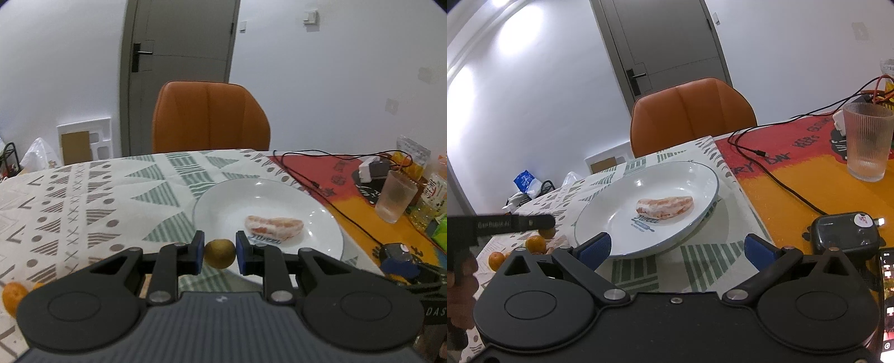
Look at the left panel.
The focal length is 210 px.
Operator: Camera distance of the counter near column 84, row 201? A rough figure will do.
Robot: Somewhere near 282 mm.
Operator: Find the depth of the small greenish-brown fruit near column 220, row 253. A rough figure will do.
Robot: Depth: 125 mm.
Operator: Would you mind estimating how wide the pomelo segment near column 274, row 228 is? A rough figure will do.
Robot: Close to 30 mm.
